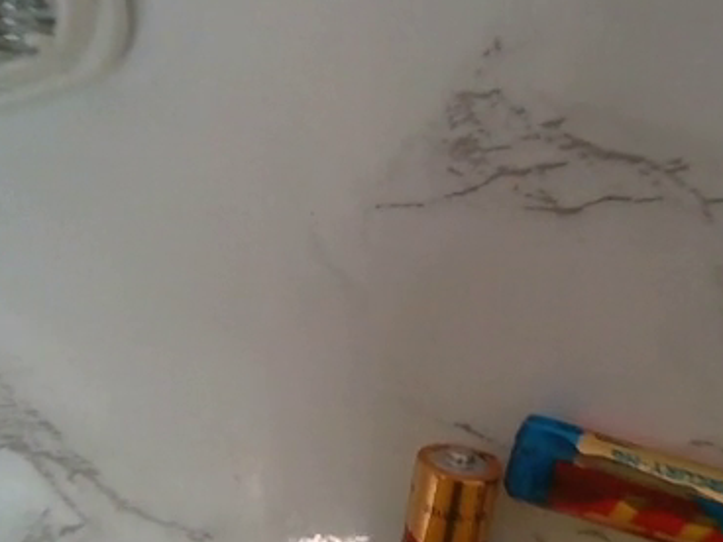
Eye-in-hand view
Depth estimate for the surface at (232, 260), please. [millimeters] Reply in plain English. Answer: Looking through the camera, the surface at (232, 260) is about 102 millimeters away.
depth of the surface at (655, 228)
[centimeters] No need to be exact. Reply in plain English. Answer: The surface at (655, 228) appears at a camera distance of 8 centimeters.
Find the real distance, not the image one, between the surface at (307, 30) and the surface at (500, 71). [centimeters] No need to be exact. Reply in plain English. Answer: Measured point to point, the surface at (307, 30) and the surface at (500, 71) are 2 centimeters apart.
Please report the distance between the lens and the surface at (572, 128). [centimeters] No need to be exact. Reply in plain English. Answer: The z-distance from the camera to the surface at (572, 128) is 9 centimeters.
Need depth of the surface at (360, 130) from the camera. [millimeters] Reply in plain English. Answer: Measured from the camera, the surface at (360, 130) is 94 millimeters away.
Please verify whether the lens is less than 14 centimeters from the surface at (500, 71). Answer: Yep
